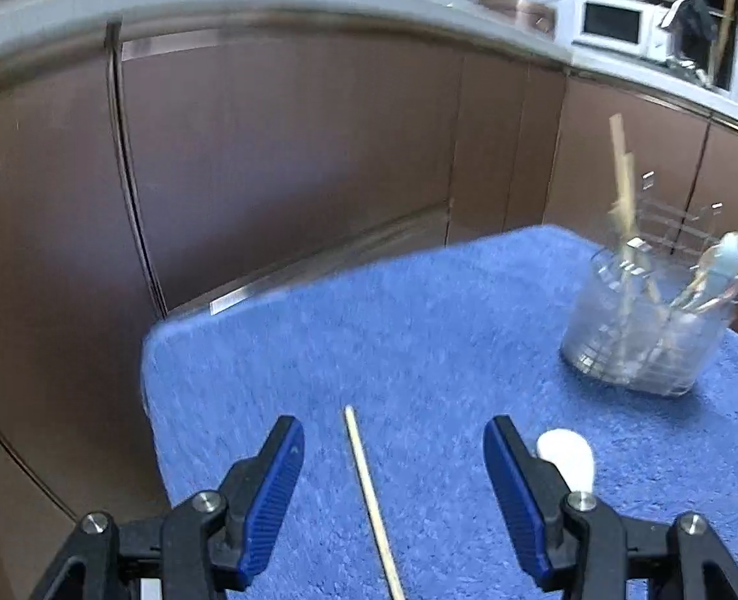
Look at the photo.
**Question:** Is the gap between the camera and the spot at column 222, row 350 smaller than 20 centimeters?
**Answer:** No

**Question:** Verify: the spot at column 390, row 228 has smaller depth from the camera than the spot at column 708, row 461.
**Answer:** No

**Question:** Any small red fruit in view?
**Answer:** No

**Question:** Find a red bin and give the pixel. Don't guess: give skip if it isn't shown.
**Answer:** skip

